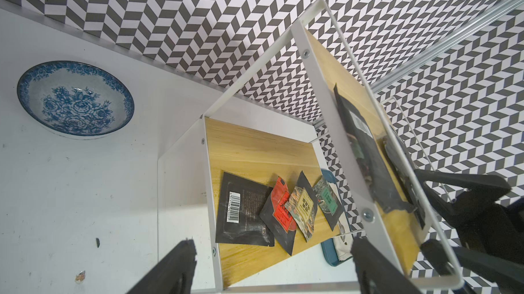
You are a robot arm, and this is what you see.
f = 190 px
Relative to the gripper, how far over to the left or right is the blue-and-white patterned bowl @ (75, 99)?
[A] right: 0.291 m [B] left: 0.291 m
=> [B] left: 0.291 m
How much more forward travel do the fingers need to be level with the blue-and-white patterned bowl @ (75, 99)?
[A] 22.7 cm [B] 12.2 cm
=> [A] 22.7 cm
